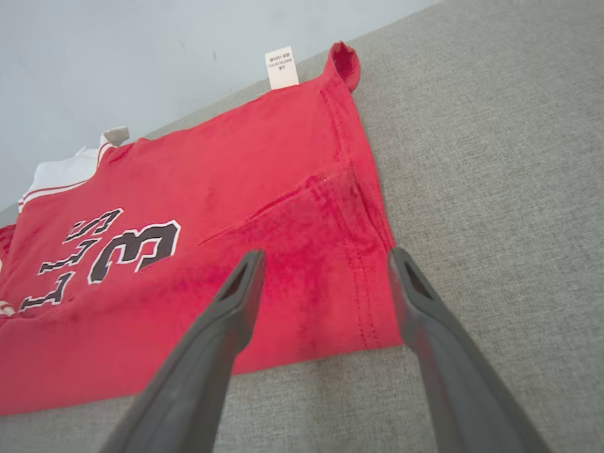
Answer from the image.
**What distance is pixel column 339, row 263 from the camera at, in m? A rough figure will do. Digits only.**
0.15

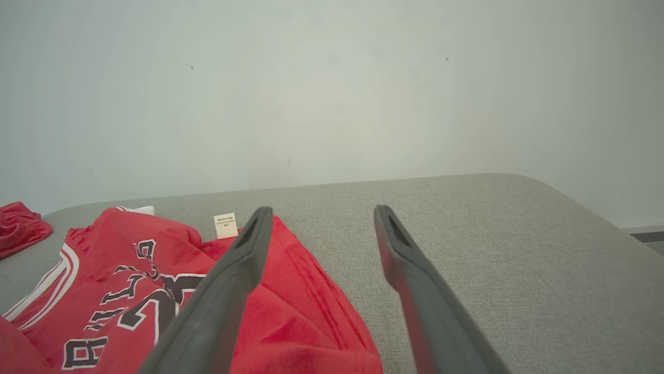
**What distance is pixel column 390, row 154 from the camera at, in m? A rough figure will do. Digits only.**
0.63

